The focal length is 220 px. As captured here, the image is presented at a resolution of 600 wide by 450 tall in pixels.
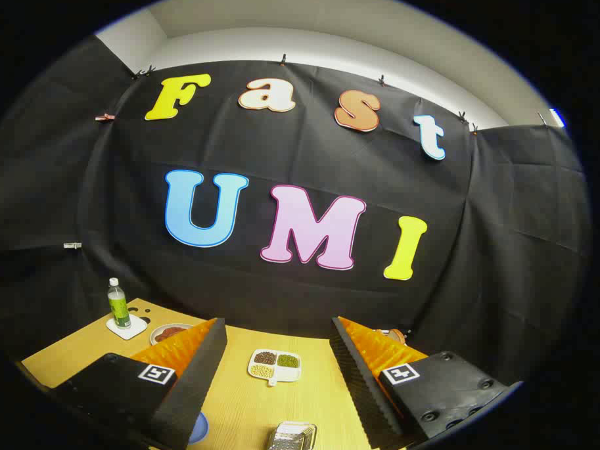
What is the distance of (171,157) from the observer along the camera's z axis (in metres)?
0.736

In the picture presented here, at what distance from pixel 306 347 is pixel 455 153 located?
1.227 meters

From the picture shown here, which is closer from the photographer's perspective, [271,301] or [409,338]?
[271,301]

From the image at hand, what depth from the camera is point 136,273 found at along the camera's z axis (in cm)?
78.0

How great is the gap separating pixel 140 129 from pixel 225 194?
0.611m

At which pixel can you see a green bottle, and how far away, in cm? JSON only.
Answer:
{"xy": [117, 304], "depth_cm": 47.1}

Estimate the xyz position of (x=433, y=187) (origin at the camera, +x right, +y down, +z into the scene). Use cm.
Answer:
(60.8, -20.3, 83.4)

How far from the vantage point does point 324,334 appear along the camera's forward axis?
0.841 meters

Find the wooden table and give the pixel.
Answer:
[257,406]

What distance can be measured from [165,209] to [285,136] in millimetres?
585

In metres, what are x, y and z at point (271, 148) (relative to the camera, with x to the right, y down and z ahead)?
(-0.104, -0.338, 0.769)

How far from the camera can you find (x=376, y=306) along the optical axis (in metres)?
0.852

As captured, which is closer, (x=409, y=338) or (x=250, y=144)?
(x=250, y=144)

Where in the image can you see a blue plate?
[199, 427]

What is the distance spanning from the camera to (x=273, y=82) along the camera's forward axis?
746 mm

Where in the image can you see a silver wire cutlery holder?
[292,437]

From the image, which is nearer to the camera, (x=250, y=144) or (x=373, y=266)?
(x=250, y=144)

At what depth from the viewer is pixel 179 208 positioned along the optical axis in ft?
2.473

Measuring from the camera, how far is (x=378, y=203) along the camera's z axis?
817 mm

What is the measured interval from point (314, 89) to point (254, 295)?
1045 millimetres

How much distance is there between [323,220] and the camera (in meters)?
0.802
